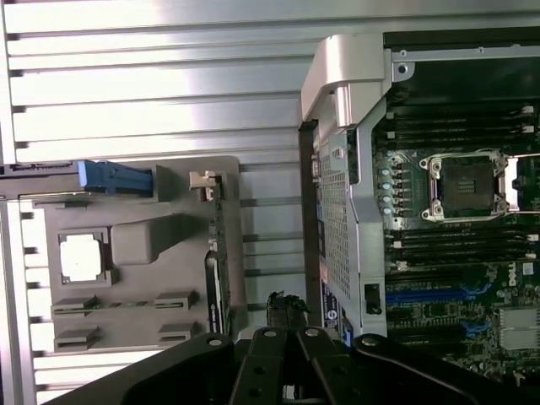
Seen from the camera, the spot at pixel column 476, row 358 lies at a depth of 0.368 m.
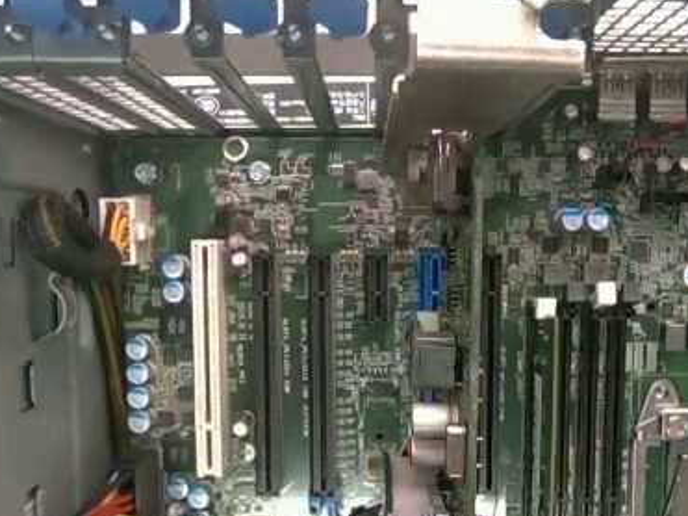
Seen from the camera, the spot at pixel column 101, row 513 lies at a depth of 0.238 m.
